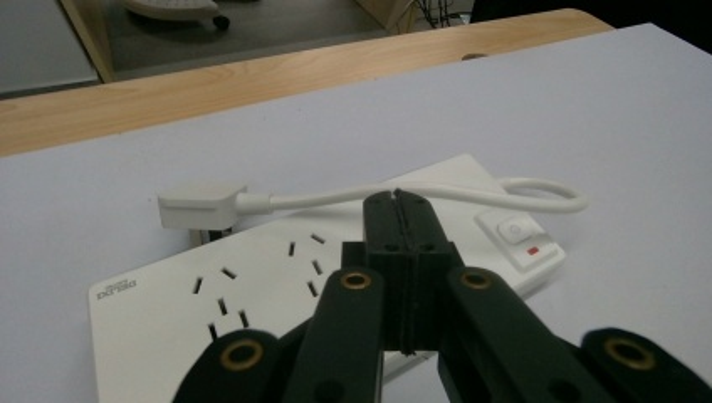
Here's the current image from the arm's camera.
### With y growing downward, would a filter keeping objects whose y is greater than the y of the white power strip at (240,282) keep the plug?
No.

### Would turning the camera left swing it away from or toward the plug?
Toward.

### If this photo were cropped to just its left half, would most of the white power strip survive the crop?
Yes.

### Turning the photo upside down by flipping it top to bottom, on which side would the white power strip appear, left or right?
Left.

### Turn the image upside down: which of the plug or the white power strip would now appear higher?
The white power strip.

